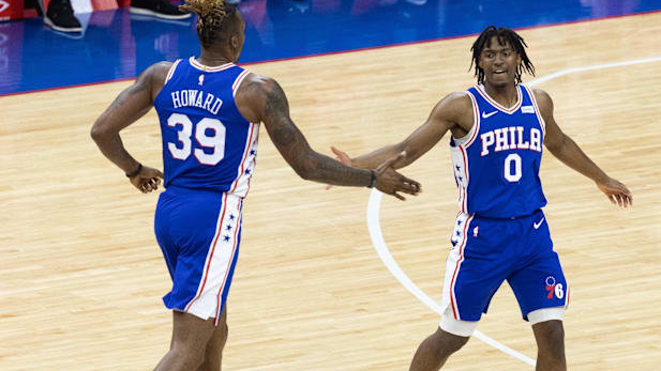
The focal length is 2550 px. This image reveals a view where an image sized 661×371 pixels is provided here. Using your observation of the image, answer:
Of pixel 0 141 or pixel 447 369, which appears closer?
pixel 447 369

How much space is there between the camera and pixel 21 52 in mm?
25731

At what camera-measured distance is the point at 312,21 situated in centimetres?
2747

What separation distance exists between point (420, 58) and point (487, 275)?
44.3 feet

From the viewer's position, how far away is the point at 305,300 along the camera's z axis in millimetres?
14423

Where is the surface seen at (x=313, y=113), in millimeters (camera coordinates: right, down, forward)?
(-141, -590, 20987)

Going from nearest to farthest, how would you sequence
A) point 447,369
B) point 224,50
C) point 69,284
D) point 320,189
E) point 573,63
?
point 224,50, point 447,369, point 69,284, point 320,189, point 573,63

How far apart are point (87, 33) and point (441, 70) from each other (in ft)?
17.3

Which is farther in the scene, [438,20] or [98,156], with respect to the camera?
[438,20]

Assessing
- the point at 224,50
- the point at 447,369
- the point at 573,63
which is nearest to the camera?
the point at 224,50

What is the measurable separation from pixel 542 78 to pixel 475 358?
31.4 ft

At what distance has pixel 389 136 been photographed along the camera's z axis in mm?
19716

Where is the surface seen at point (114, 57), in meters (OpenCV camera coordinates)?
(-2.12, -1.26, 25.07)

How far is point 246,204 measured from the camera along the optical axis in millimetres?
17583

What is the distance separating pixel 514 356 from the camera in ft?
42.3

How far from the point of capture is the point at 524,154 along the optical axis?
10728 millimetres

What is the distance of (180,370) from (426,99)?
11.6 meters

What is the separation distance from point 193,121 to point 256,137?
32cm

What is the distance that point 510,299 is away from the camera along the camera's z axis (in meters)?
14.4

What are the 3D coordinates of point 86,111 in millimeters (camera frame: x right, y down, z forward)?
(-2067, -626, 21628)

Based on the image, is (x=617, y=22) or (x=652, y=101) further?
(x=617, y=22)

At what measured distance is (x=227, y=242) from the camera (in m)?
10.4

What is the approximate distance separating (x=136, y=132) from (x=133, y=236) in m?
4.10
